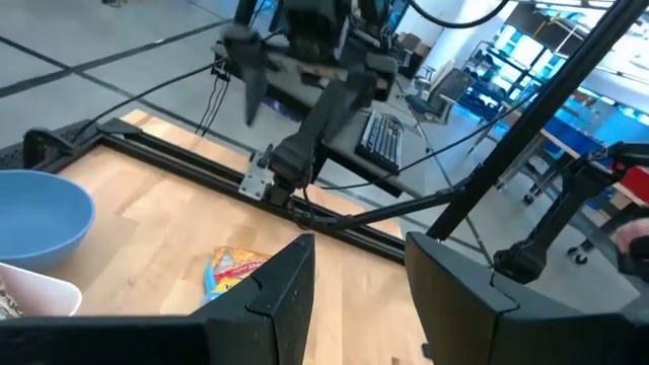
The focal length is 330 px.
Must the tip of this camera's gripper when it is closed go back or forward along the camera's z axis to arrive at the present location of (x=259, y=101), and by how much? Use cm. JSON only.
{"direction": "forward", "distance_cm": 22.5}

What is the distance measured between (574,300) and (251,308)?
3.813 m

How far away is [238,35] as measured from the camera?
12.83 inches

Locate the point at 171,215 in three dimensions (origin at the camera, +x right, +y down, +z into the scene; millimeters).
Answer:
(-276, 52, 583)

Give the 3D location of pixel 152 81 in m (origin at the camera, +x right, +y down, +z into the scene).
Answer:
(-1.424, -0.852, 2.663)

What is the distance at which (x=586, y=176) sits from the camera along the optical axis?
27.92 inches

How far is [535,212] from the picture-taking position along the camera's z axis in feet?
14.715

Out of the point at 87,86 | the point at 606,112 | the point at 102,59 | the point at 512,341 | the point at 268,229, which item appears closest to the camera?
the point at 512,341

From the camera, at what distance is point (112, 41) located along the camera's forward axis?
2.880 m

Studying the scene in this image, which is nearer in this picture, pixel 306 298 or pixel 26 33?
pixel 306 298

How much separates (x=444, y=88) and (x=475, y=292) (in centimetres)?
485.8

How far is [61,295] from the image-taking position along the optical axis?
13.40 inches

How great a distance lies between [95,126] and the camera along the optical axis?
0.645 meters

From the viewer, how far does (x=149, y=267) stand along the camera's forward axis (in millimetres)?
487

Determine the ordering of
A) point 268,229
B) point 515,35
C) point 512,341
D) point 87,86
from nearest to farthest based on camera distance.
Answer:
point 512,341, point 268,229, point 87,86, point 515,35

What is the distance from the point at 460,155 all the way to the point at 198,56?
3654 mm

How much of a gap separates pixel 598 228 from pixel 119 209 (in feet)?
15.580

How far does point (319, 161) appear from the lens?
41.06 inches

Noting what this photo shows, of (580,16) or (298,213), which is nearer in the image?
(298,213)

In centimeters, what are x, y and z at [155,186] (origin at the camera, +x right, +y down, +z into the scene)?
(-32.5, 0.0, 62.0)

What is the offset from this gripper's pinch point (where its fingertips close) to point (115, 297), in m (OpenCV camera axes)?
(-0.291, 0.129, 0.321)

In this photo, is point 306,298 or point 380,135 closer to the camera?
point 306,298

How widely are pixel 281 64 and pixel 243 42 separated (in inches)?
1.69

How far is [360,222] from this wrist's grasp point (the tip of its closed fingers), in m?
0.628

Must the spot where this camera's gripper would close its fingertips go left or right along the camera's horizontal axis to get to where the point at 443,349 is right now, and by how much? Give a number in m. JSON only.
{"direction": "right", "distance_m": 0.018}

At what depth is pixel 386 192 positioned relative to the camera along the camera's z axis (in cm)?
103.7

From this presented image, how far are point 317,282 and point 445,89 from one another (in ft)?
14.558
